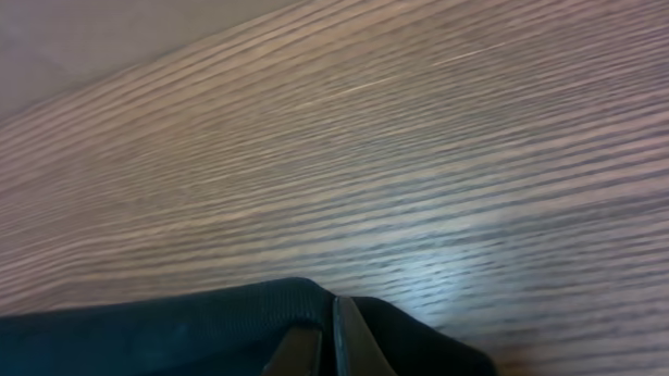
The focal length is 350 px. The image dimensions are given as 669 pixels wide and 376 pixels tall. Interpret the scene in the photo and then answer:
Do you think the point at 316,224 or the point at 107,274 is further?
the point at 107,274

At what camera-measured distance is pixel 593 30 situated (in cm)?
16.1

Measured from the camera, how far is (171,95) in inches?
9.01

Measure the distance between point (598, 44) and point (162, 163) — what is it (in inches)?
9.11

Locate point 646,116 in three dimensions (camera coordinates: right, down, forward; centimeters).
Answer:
(12.3, -2.8, 14.1)

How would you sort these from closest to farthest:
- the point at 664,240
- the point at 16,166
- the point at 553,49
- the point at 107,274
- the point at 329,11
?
the point at 664,240, the point at 553,49, the point at 107,274, the point at 329,11, the point at 16,166

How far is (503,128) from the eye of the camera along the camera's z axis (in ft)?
0.511

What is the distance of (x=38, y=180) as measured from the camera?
9.26 inches

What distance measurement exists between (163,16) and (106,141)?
0.295 feet

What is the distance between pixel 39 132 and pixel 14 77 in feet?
0.133

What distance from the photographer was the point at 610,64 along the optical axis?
153 mm

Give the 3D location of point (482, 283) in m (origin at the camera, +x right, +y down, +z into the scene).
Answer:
(0.056, 0.036, 0.134)

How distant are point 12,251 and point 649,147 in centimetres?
33.6

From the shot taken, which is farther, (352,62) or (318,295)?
(352,62)

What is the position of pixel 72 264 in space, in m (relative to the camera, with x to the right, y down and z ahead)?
(-0.150, 0.044, 0.197)

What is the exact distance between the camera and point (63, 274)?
196 millimetres

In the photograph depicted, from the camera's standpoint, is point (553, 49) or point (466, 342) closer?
point (466, 342)

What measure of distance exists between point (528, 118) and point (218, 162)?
0.155 meters

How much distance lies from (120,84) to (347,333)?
259 mm

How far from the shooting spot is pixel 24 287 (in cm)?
20.1

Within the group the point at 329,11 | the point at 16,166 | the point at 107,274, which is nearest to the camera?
the point at 107,274

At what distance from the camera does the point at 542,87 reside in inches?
6.22

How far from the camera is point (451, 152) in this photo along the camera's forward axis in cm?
15.8
